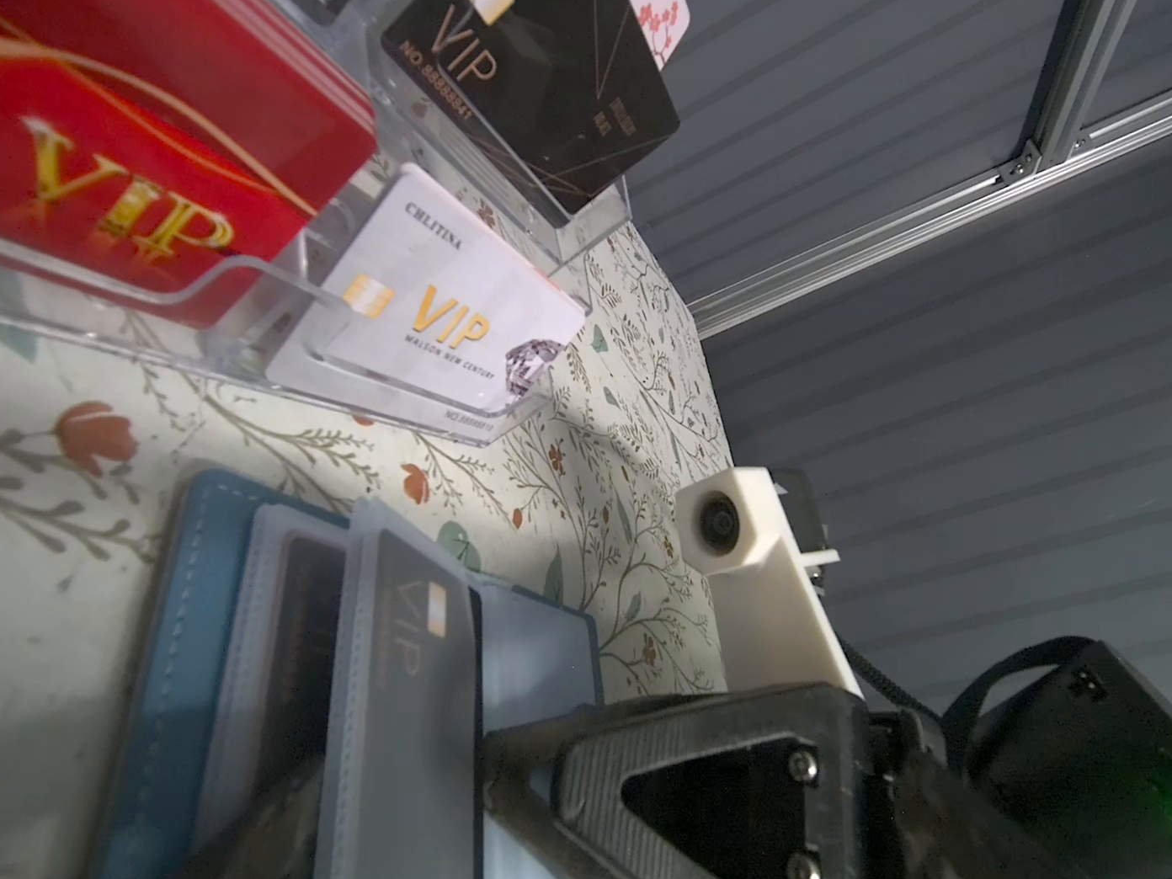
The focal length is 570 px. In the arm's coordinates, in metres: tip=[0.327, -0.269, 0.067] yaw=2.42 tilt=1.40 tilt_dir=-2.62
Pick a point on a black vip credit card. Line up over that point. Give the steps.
Black vip credit card: pixel (419, 857)
Spot straight below the gripper: (413, 823)
Offset right in the image: about 0.005 m
Offset up in the image: about -0.005 m
Image right, in the arm's axes = (cos(yaw), sin(yaw)) = (cos(2.42), sin(2.42)) = (-0.751, 0.661)
Image up, in the arm's axes = (-sin(yaw), cos(yaw)) = (-0.661, -0.751)
Move = offset right * image right + offset up * image up = 0.005 * (-0.751, 0.661) + (-0.005) * (-0.661, -0.751) = (0.000, 0.007) m
Goal = tip + move = (0.327, -0.269) + (0.000, 0.007) = (0.327, -0.262) m
Length of the move = sqrt(0.000^2 + 0.007^2) = 0.007 m
Lined up before moving (within 0.02 m)? 0.007 < 0.02, so yes
